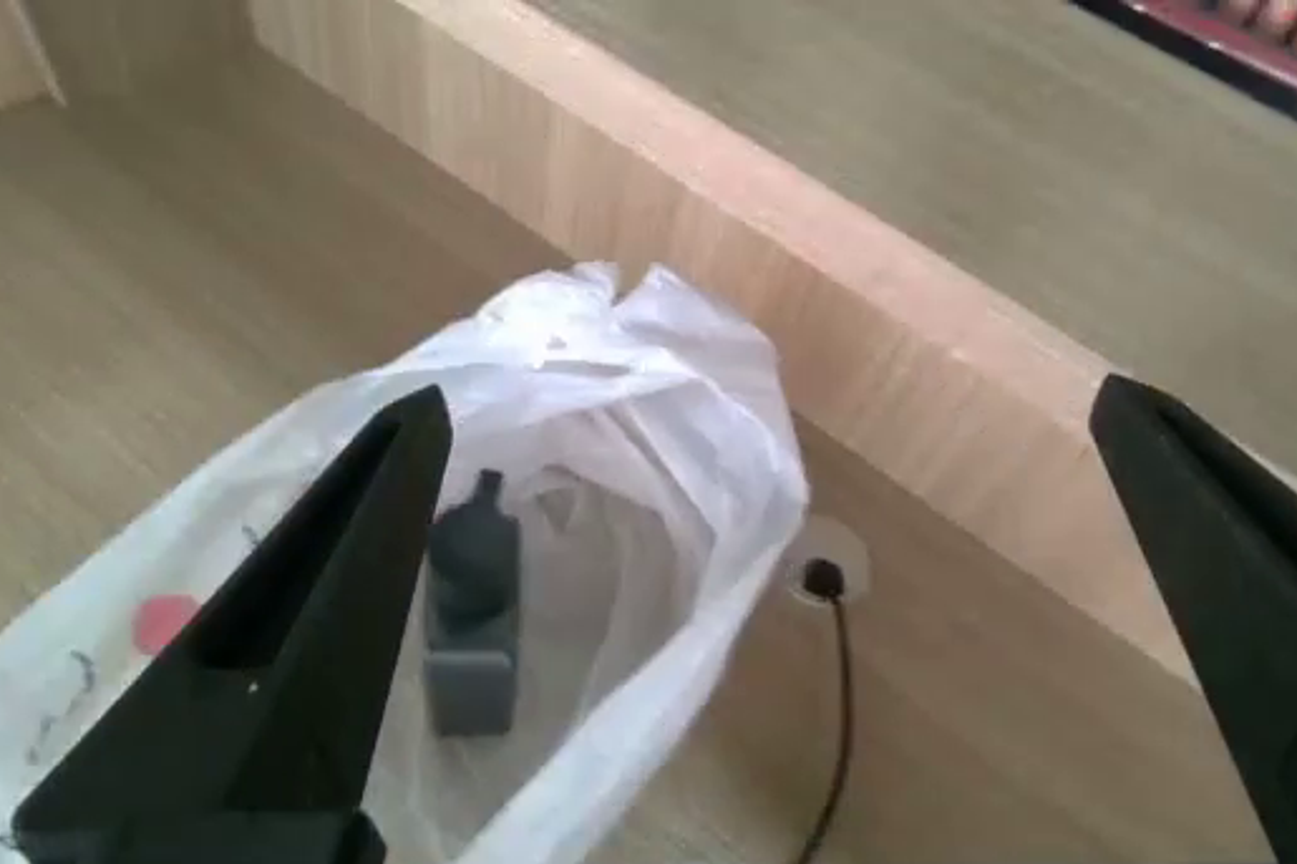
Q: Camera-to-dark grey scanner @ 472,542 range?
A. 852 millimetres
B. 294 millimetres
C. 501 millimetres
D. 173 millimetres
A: B
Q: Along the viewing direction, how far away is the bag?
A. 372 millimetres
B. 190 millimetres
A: A
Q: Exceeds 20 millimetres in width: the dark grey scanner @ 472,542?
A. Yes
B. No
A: A
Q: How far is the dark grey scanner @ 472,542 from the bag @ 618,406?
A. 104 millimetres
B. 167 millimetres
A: A
